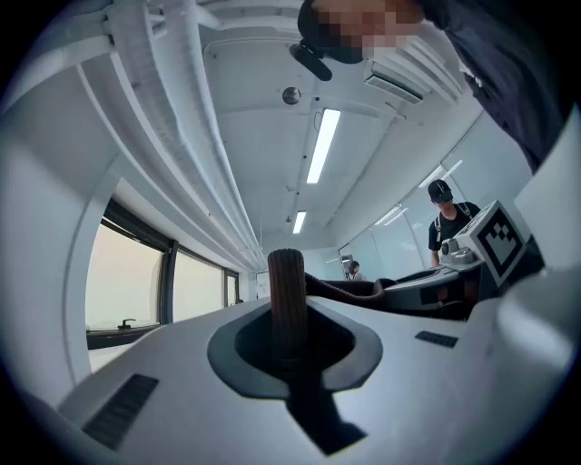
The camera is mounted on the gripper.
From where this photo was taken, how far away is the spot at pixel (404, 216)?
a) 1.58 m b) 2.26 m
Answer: b
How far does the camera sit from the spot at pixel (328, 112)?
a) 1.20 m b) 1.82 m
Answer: a
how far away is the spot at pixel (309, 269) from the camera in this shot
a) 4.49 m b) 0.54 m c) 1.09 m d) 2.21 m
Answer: a
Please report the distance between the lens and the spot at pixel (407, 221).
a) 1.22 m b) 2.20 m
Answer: b
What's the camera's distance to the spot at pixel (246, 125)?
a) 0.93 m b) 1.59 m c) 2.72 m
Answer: b
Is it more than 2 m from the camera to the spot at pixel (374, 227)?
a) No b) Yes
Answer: b
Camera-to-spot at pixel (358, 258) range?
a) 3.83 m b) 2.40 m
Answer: a
